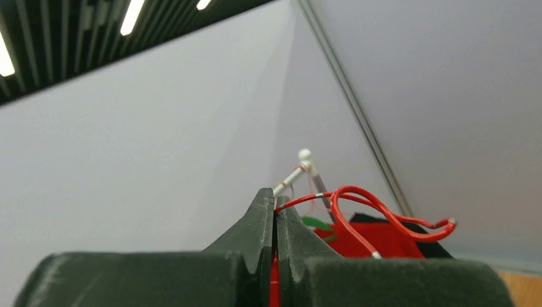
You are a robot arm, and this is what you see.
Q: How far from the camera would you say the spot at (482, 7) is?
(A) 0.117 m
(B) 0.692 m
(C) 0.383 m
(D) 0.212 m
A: B
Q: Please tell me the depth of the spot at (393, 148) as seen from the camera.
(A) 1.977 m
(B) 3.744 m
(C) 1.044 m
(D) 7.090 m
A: C
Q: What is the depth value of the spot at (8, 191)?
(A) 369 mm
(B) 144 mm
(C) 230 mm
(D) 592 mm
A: D
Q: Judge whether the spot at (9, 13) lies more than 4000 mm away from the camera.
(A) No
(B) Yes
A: A
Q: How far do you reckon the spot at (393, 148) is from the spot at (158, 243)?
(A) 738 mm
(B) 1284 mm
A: A
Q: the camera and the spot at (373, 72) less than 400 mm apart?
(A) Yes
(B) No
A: B
